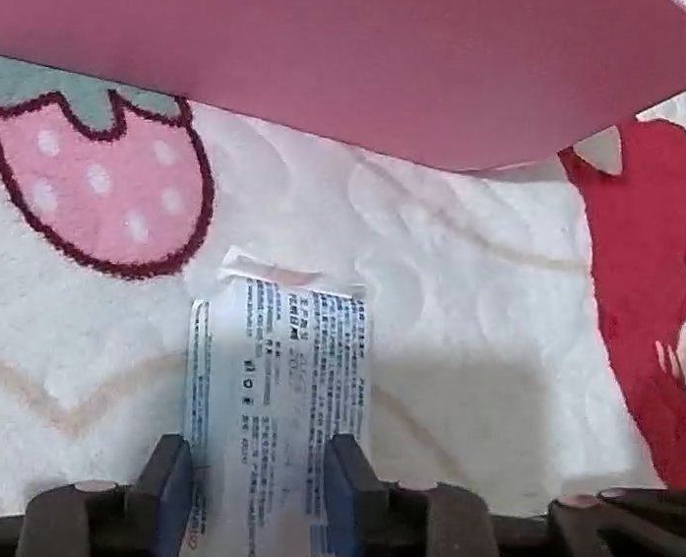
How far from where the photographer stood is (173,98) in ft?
0.635

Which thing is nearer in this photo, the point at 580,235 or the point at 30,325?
the point at 30,325

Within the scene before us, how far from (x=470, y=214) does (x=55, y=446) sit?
0.155 m

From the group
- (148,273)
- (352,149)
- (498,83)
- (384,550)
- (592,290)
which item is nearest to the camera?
(384,550)

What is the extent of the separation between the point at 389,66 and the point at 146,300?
8.5cm

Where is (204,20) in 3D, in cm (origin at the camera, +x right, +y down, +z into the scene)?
(-3.1, -6.0, 16.2)

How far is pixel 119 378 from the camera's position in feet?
0.521

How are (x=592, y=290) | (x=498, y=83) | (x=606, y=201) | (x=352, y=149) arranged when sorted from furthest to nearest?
(x=606, y=201), (x=592, y=290), (x=352, y=149), (x=498, y=83)

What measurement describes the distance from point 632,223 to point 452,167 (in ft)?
0.346

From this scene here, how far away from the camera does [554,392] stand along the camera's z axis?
0.240 metres

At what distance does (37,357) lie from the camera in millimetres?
149

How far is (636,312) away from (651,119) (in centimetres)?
11.3

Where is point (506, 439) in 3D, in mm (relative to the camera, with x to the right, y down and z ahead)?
(52, 50, 222)

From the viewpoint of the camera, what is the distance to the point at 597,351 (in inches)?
10.24

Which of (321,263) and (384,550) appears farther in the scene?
(321,263)

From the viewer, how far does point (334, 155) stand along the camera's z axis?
221mm

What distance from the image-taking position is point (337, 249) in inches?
8.19

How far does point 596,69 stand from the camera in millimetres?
184

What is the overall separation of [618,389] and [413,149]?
0.119 meters

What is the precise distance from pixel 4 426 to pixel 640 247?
25.6 centimetres

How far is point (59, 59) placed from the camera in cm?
17.1

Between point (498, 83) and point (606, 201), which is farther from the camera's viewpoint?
point (606, 201)

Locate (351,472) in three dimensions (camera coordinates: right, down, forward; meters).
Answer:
(0.002, 0.034, 0.127)
